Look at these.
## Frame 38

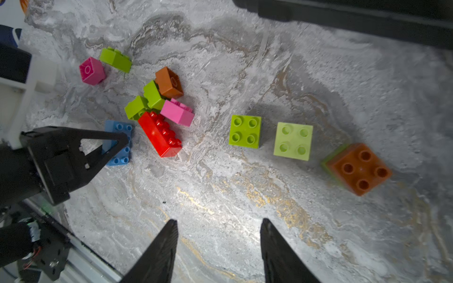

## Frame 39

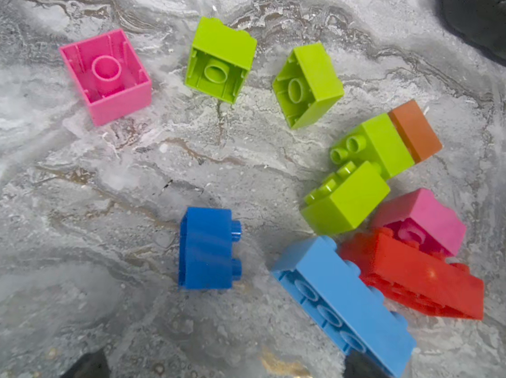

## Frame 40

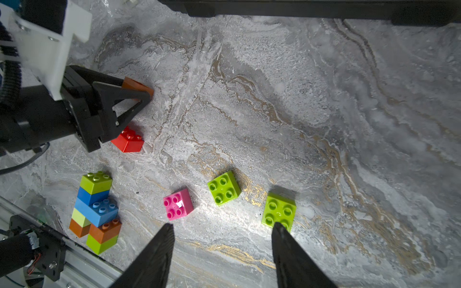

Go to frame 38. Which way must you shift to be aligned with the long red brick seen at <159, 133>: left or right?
Left
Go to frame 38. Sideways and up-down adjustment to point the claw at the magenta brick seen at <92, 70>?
Left by 221 millimeters, up by 64 millimeters
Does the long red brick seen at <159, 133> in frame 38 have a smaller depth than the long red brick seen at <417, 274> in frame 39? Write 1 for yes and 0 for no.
0
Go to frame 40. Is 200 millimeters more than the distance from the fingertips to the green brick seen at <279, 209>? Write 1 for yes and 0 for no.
1
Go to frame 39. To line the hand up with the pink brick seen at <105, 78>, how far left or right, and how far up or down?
Left by 61 millimeters, up by 71 millimeters
